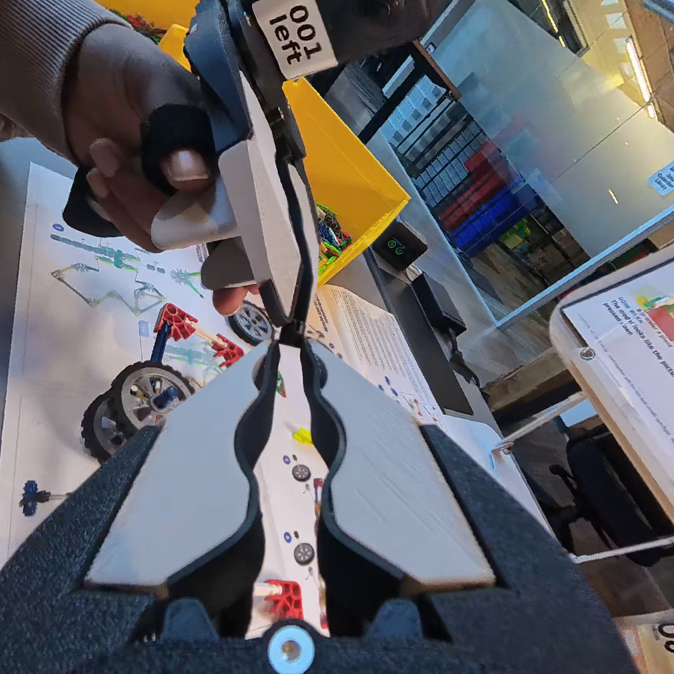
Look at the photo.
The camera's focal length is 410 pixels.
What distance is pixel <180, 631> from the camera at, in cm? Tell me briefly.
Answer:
The camera sees pixel <180, 631> at a depth of 5.0 centimeters.
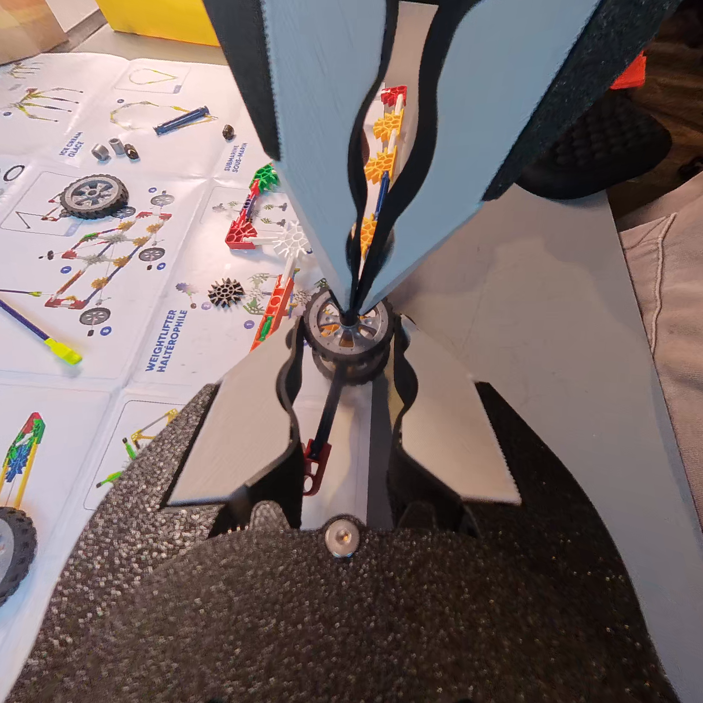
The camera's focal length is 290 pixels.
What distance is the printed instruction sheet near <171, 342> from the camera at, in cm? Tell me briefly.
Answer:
The camera sees the printed instruction sheet near <171, 342> at a depth of 18.6 centimeters.
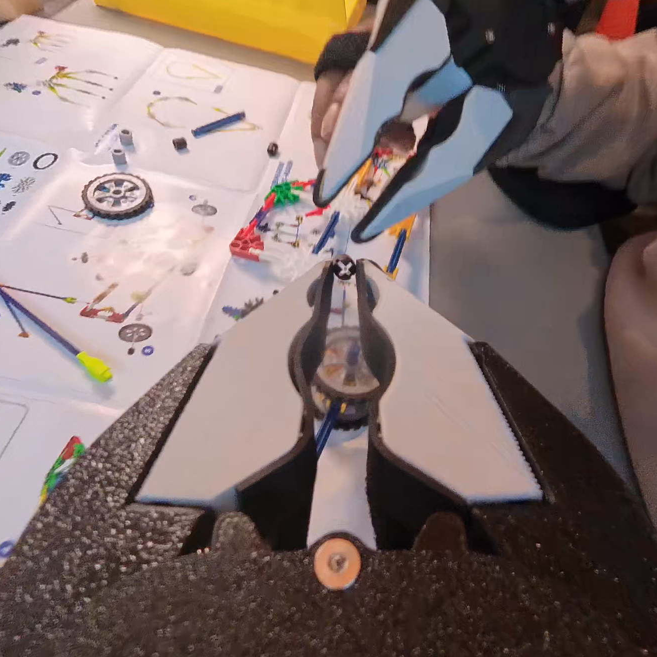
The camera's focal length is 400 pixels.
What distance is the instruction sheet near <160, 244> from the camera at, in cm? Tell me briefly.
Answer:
The camera sees the instruction sheet near <160, 244> at a depth of 28.6 centimeters.
